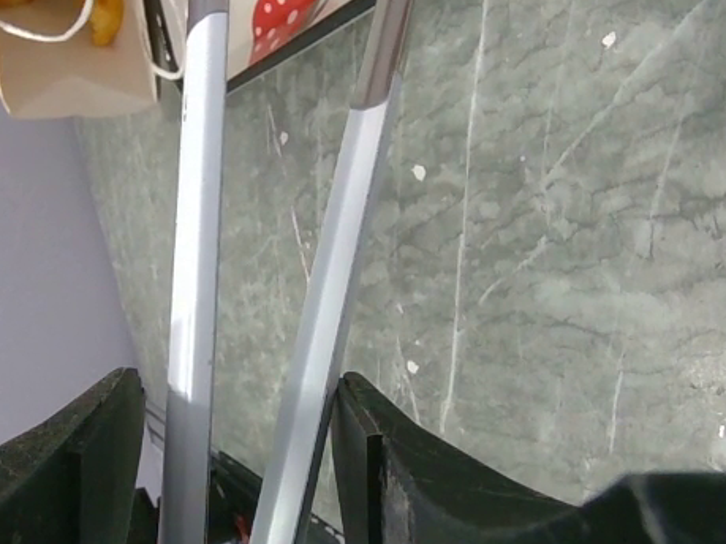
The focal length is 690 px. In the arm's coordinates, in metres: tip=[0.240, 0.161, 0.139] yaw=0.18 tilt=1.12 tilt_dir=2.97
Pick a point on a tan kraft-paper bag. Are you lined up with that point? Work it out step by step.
Tan kraft-paper bag: at (75, 78)
Going straight down, the gripper lands at: (645, 250)
Gap right in the picture ≈ -0.407 m
Gap up in the picture ≈ -0.033 m (measured in the arm's xy plane; from this camera angle, the point appears above the landing spot)
Picture right, in the arm's axes = (cos(yaw), sin(yaw)) = (cos(0.18), sin(0.18)) = (0.984, 0.179)
Picture up, in the arm's axes = (-sin(yaw), cos(yaw)) = (-0.179, 0.984)
Move = gap right × picture right + gap up × picture up = -0.407 × (0.984, 0.179) + (-0.033) × (-0.179, 0.984) = (-0.395, -0.105) m
Goal = tip + move = (0.240, 0.161) + (-0.395, -0.105) = (-0.155, 0.056) m
Distance to move = √((-0.395)² + (-0.105)²) = 0.409 m
Lined up (within 0.02 m)? 0.409 ≥ 0.02, so no
